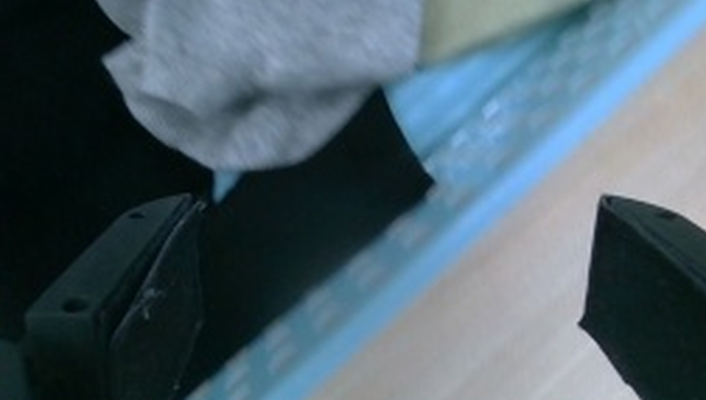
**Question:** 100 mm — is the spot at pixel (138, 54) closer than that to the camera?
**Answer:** No

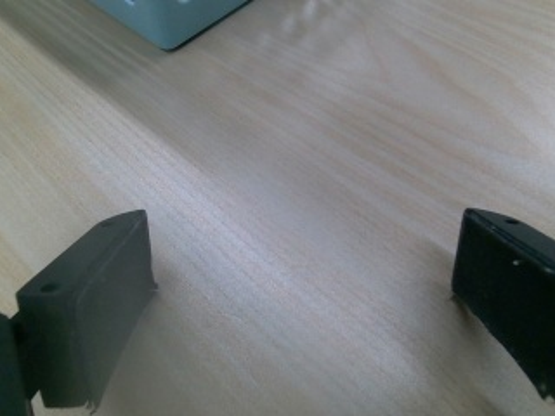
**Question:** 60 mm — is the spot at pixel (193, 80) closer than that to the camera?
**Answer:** No

